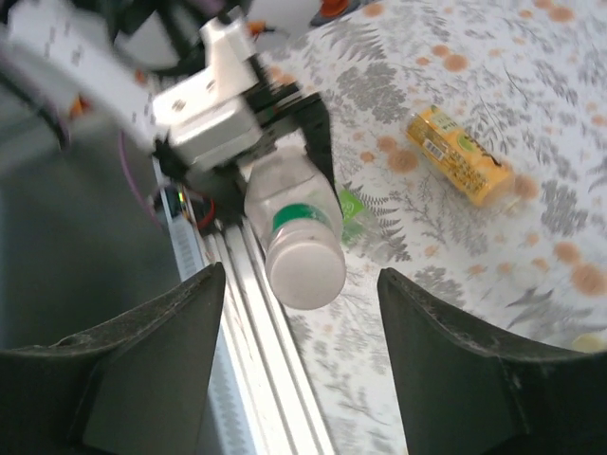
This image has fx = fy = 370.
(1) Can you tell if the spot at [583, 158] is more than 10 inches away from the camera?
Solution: yes
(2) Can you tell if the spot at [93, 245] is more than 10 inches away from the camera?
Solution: yes
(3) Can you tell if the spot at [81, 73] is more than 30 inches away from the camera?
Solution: no
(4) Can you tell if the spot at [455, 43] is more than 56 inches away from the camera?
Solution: no
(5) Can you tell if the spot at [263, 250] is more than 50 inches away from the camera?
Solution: no
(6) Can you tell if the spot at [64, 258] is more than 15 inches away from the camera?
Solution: yes
